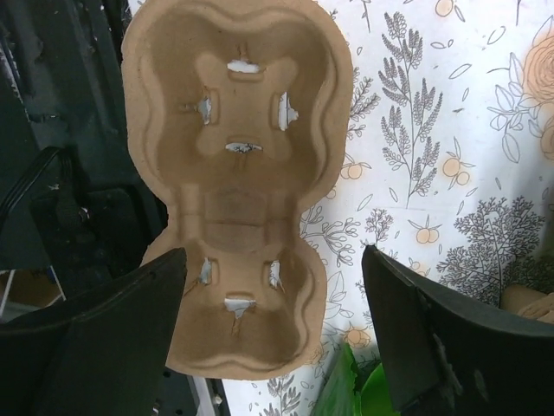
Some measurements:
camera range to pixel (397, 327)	10.6cm
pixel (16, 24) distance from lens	18.6cm
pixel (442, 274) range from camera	23.6cm
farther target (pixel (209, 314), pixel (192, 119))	pixel (209, 314)
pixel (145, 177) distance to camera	16.9cm
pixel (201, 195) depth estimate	17.8cm
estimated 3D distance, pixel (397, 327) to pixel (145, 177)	13.2cm
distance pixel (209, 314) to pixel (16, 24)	20.6cm
